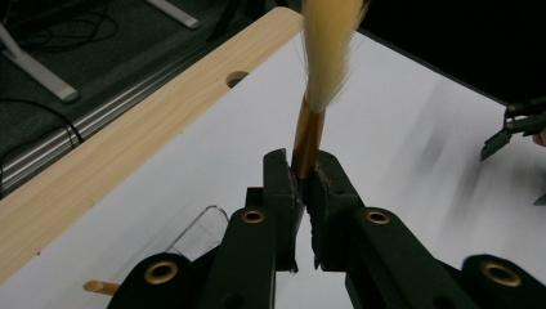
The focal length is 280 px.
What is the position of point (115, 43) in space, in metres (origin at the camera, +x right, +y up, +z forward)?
(-0.794, 0.562, 1.396)

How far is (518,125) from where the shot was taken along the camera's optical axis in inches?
12.67

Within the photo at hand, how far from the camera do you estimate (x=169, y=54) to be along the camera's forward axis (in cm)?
140.2

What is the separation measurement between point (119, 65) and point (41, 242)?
1243mm

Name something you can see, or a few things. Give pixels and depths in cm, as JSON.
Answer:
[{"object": "copper ferrule", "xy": [309, 131], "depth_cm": 8.8}]

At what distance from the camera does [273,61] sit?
1.571 feet

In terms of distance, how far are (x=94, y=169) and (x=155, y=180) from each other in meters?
0.09

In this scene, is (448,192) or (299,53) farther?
(299,53)

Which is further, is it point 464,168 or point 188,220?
point 464,168

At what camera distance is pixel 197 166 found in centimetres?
35.7

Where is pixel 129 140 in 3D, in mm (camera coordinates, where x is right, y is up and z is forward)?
(-200, 19, 388)

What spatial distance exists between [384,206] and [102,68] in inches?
55.64

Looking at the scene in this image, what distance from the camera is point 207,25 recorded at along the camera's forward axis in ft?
5.10

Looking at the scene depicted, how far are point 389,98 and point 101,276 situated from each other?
466mm

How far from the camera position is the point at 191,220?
12.58 inches

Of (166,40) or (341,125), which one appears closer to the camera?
(341,125)

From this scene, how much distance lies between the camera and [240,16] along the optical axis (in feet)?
5.36

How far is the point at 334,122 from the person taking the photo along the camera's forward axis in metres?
0.42
